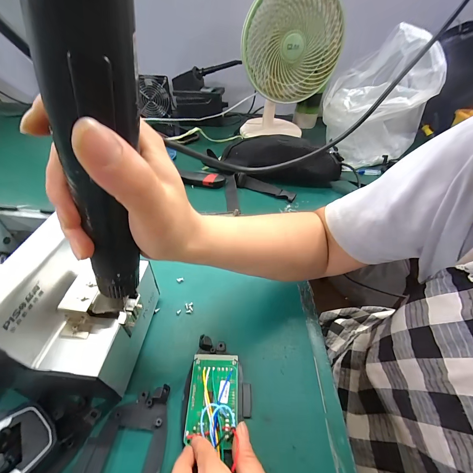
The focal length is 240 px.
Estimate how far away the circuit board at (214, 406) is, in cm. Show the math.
Endpoints: (236, 355), (222, 460)
Actual size ≈ 10.9 cm
Size in pixels = √((236 − 222)² + (460 − 355)²) = 106 px
Distance = focal length × actual size / size in pixels = 240 × 10.9 / 106 = 24.7 cm
